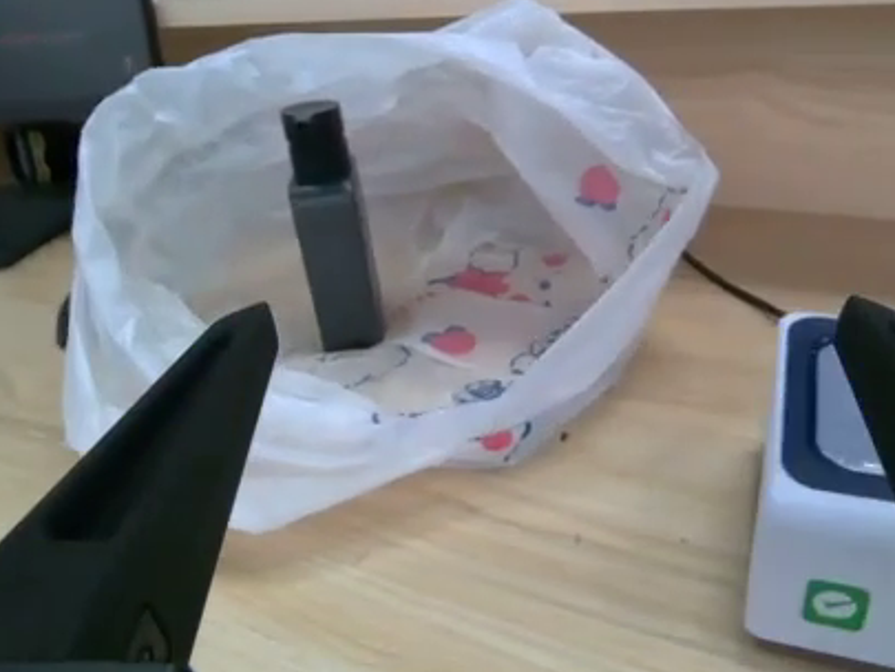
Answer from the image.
(1) If the dark bottle at column 332, row 235 drifted to the right in the image and the white barcode scanner at column 829, row 542 didn't move, would the two get closer horizontally? Return JSON.
Solution: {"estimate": "yes"}
(2) If the white barcode scanner at column 829, row 542 is pushed straight away from the dark bottle at column 332, row 235, which way does the white barcode scanner at column 829, row 542 slide in the image, right or left? Return JSON.
Solution: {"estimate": "right"}
